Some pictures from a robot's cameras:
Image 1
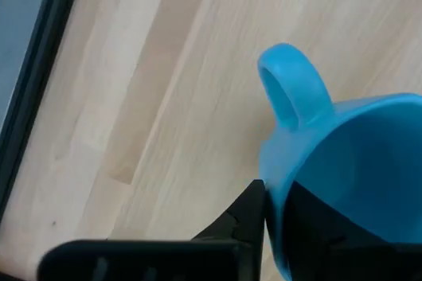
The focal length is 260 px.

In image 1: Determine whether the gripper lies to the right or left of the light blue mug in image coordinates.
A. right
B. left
B
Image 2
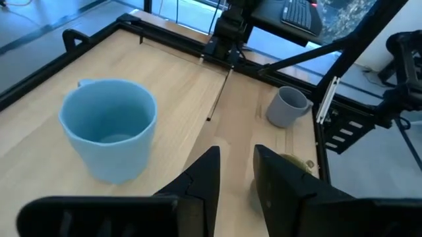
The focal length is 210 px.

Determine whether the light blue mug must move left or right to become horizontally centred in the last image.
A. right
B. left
A
